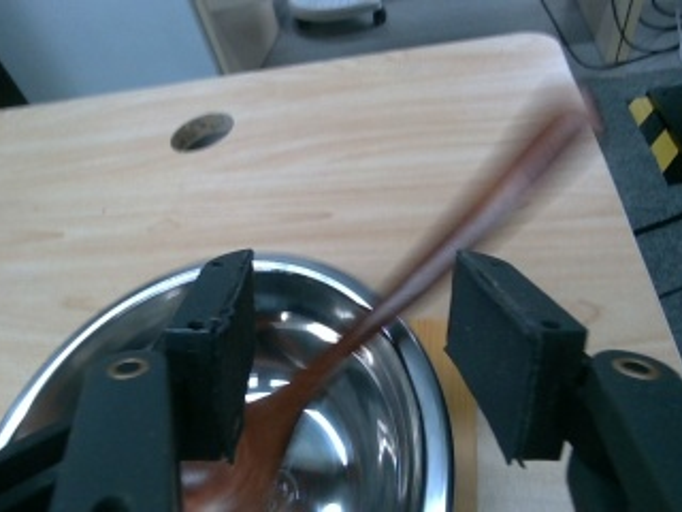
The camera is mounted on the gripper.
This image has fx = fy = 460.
> Which is the more distant of the steel bowl near 365,417 and the spot at pixel 553,261?
The spot at pixel 553,261 is farther.
> Please tell me whether the spot at pixel 333,284 or the spot at pixel 672,190 is farther from the camera.
My answer is the spot at pixel 672,190.
> Give me the depth of the spot at pixel 391,327.
It's roughly 13.5 centimetres from the lens.
> In this picture, how far from the camera is the spot at pixel 384,75?
Maybe 33.8 centimetres.
> distance from camera to the spot at pixel 452,216?
Estimated at 23.2 centimetres.
